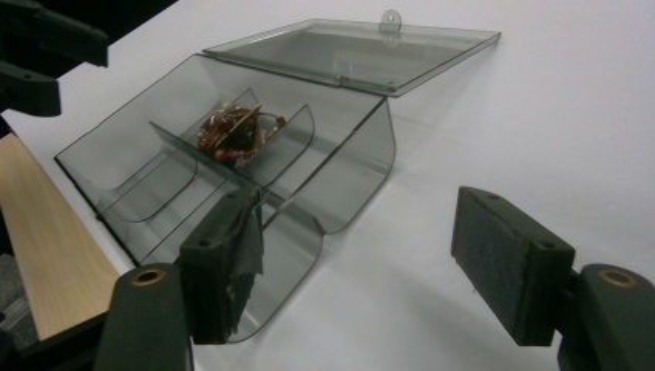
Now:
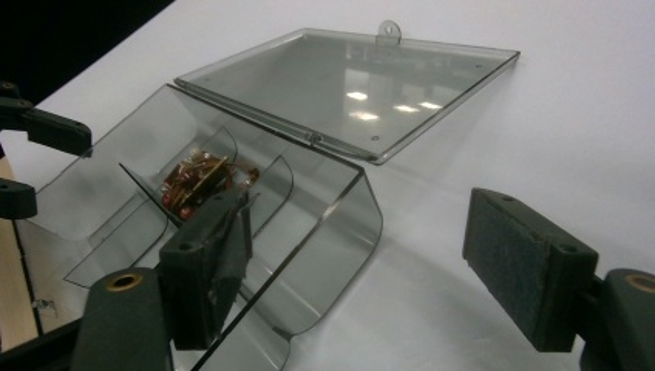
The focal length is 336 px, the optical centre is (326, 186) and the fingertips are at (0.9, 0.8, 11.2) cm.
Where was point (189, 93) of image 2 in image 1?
[219, 59]
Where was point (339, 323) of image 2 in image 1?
[360, 230]
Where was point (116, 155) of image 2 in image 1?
[148, 112]
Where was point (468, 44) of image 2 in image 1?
[458, 28]
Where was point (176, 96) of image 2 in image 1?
[203, 65]
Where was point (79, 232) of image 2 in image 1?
[107, 182]
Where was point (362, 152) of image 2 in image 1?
[382, 87]
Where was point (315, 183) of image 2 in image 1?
[335, 129]
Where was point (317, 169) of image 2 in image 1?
[337, 119]
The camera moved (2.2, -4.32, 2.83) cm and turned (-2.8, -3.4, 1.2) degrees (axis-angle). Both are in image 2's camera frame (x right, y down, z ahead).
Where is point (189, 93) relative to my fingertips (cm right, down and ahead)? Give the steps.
Match in image 1: (219, 59)
Lens distortion: small
With the camera's turn undone = (219, 59) rotated by (2.8, 3.4, -1.2) degrees = (236, 44)
Shift in y = 44 - 93 = -49 px
Pixels from centre = 44 - 186 = -142 px
Depth = (focal length * move down - pixels from centre * move ahead) / shift = (336 * (-4.32) - (-142) * 2.83) / (-49) = (-1451.52 - (-401.86)) / (-49) = -1049.66 / (-49) = 21.4 cm
Right of the camera = (x - centre x) * depth / focal length = (189 - 326) * 21.4 / 336 = -8.7 cm
Down from the camera = (y - centre y) * depth / focal length = (93 - 186) * 21.4 / 336 = -5.9 cm
From the fingertips = (right, down, depth) - fingertips = (-8.7, -5.9, 21.4) - (0.9, 0.8, 11.2) = (-9.6, -6.7, 10.2) cm
Would closing now pinch that exact spot? no
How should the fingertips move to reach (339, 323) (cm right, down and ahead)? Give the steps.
Match in image 1: (360, 230)
Lens distortion: small
With the camera's turn undone = (360, 230) rotated by (2.8, 3.4, -1.2) degrees = (381, 213)
Shift in y = 213 - 323 = -110 px
Pixels from centre = 213 - 186 = 27 px
Depth = (focal length * move down - pixels from centre * move ahead) / shift = (336 * (-4.32) - 27 * 2.83) / (-110) = (-1451.52 - 76.41) / (-110) = -1527.93 / (-110) = 13.9 cm
Right of the camera = (x - centre x) * depth / focal length = (339 - 326) * 13.9 / 336 = 0.5 cm
Down from the camera = (y - centre y) * depth / focal length = (323 - 186) * 13.9 / 336 = 5.7 cm
From the fingertips = (right, down, depth) - fingertips = (0.5, 5.7, 13.9) - (0.9, 0.8, 11.2) = (-0.4, 4.9, 2.7) cm
Would closing now pinch that exact spot? no
